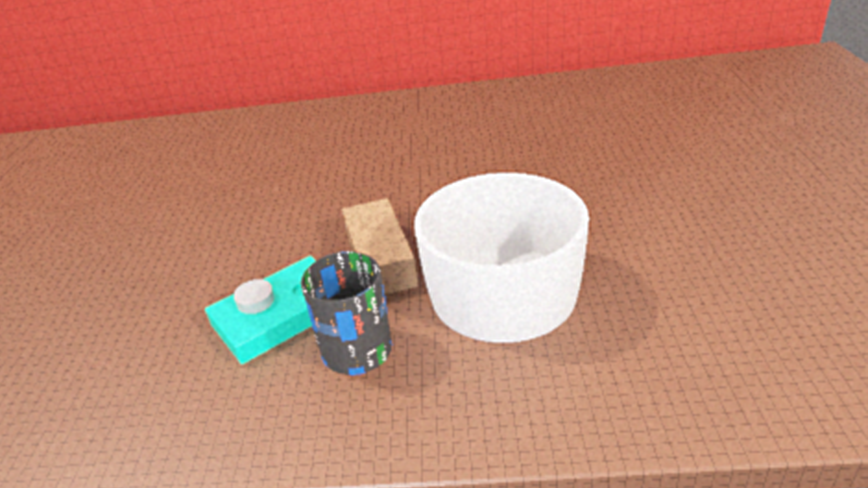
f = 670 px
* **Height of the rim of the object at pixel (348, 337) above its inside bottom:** 7.1 centimetres
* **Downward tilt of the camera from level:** 36°
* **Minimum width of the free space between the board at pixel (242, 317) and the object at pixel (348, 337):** 2.0 centimetres
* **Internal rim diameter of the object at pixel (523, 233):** 12.2 centimetres
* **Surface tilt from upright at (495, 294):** 3°
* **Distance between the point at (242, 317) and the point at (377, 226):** 14.4 centimetres
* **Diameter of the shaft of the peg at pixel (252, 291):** 3.1 centimetres
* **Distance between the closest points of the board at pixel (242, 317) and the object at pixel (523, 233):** 6.7 centimetres
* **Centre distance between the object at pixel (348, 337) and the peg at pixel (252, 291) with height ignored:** 9.8 centimetres
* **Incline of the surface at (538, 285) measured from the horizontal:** 88°
